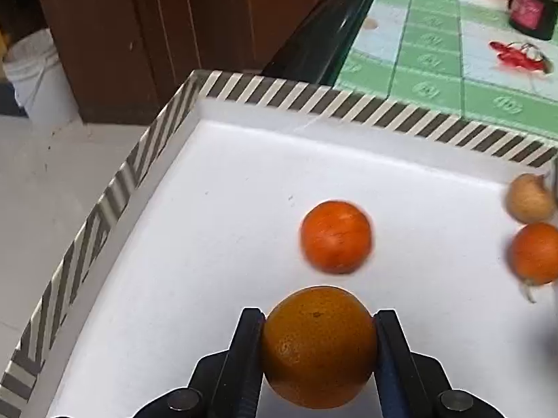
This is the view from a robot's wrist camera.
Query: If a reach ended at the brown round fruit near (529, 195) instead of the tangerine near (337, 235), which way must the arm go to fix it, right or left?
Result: left
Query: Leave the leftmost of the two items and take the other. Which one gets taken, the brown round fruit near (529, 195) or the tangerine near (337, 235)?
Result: the brown round fruit
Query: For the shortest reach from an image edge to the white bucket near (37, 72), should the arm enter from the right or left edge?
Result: left
